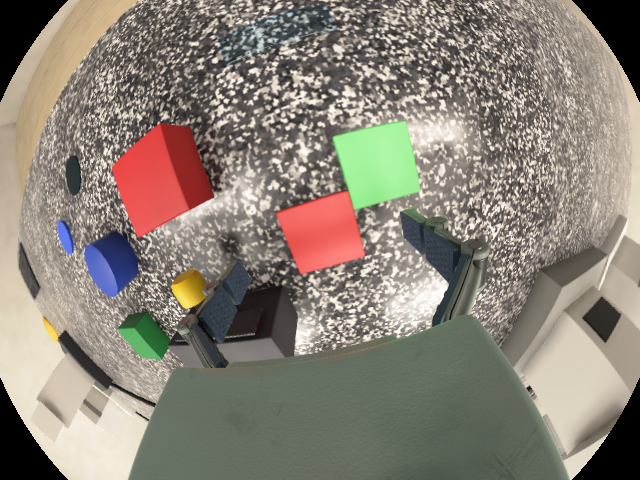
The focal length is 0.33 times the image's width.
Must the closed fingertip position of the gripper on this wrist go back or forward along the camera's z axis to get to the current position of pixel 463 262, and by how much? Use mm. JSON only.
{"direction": "back", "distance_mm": 90}

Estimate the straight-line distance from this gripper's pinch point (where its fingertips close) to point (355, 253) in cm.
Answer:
5.1

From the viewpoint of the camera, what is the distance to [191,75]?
0.450 feet

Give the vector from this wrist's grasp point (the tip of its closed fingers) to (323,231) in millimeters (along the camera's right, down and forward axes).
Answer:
(3, -15, 28)

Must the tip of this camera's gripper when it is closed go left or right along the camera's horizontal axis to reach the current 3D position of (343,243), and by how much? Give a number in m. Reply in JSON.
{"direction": "right", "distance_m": 0.022}

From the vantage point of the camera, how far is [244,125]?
0.539 feet

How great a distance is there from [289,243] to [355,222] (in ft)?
0.218

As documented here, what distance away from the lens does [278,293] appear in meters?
0.215

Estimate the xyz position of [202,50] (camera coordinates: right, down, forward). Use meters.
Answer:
(-0.119, -0.193, 0.126)

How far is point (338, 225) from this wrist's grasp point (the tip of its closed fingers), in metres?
0.037

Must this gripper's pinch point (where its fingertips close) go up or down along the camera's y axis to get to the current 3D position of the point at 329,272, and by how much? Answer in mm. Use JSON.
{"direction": "down", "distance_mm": 28}

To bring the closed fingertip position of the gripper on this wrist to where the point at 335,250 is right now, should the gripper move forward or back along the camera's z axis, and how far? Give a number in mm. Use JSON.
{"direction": "forward", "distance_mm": 36}

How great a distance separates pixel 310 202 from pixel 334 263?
6.7 centimetres

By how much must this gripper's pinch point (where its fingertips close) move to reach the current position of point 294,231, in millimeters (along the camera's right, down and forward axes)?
(-25, -15, 27)

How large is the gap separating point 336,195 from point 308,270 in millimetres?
82

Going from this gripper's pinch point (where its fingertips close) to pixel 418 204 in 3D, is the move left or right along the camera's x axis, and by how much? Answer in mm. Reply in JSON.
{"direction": "right", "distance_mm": 100}

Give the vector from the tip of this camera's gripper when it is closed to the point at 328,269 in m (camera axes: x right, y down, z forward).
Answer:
(0.008, 0.025, 0.053)

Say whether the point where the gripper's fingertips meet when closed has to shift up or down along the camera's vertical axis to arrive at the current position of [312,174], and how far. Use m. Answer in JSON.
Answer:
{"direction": "up", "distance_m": 0.067}

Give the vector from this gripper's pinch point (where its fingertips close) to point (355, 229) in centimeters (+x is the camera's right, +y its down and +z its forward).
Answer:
(3.3, -1.7, 2.7)

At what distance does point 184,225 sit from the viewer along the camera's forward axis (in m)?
0.201
